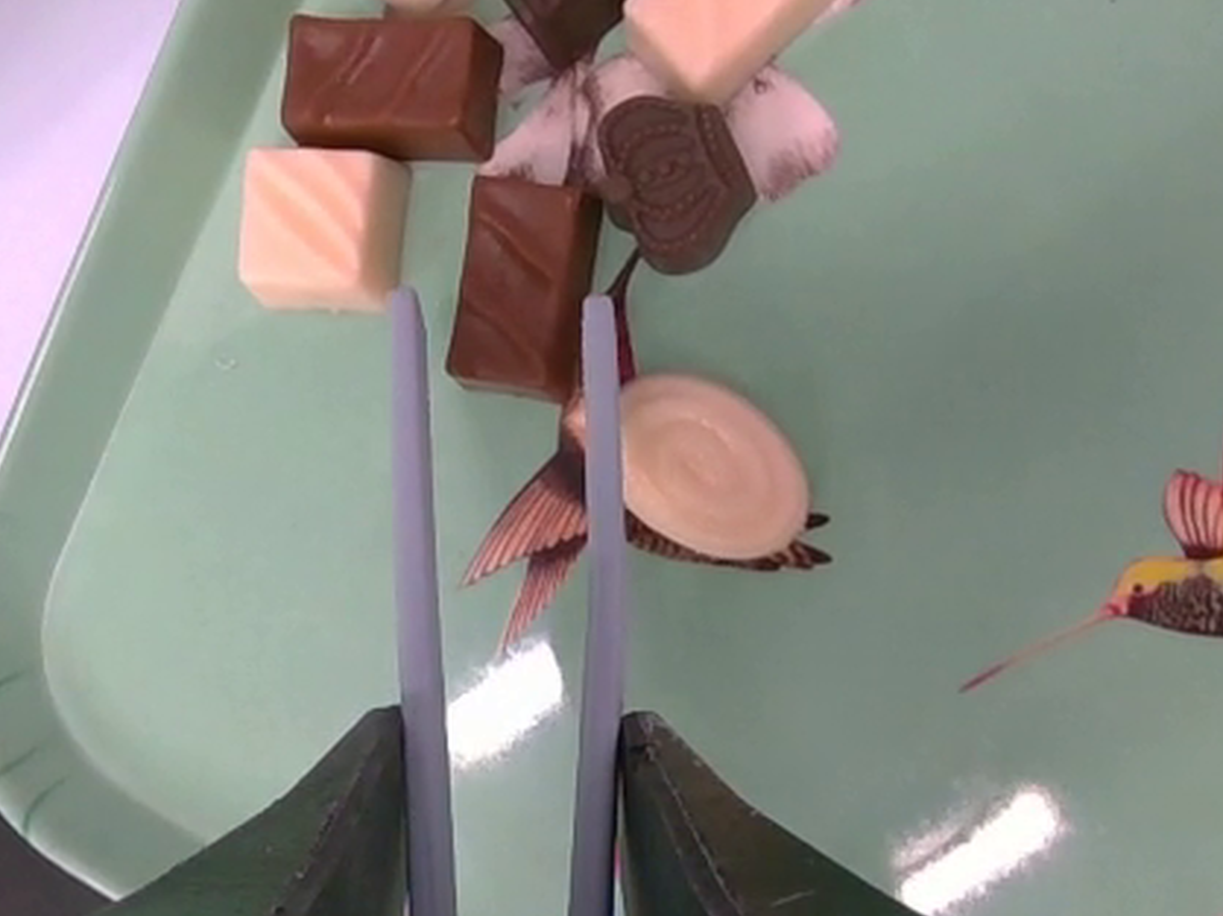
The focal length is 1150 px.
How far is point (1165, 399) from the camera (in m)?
0.180
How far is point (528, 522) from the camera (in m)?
0.204
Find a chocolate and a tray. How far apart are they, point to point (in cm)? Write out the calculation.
Chocolate: at (531, 244), depth ≈ 18.5 cm
Tray: at (1116, 141), depth ≈ 17.8 cm
Gap in the image plane ≈ 9.3 cm
Depth gap = 18.5 - 17.8 = 0.7 cm
Distance = √(gap in the image plane² + depth gap²) = √(9.3² + 0.7²) = 9.3 cm
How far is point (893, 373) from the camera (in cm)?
18.8
